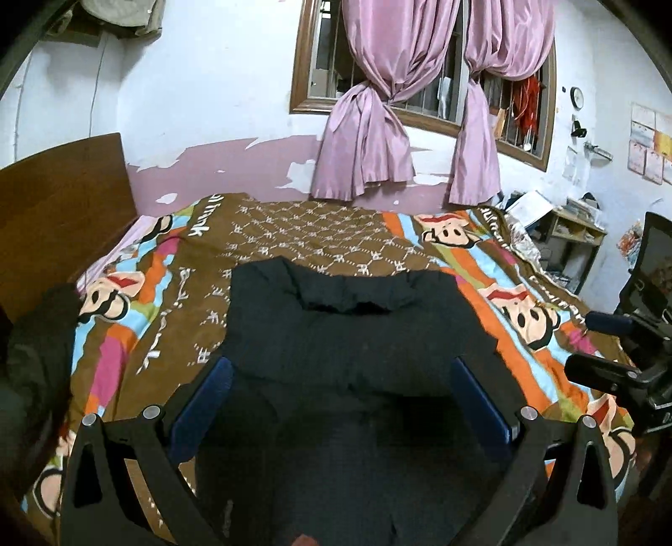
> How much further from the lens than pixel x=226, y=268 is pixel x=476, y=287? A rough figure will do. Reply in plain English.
Roughly 16 centimetres farther from the camera.
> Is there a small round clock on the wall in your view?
Yes, a small round clock hangs on the wall to the right of the window.
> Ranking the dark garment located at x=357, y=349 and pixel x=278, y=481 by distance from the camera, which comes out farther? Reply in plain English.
The dark garment located at x=357, y=349, I'd say.
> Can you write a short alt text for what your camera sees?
Two black grippers reach toward a dark garment laid out on a bed with a colourful cartoon-print cover.
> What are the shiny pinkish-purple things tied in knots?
Curtains
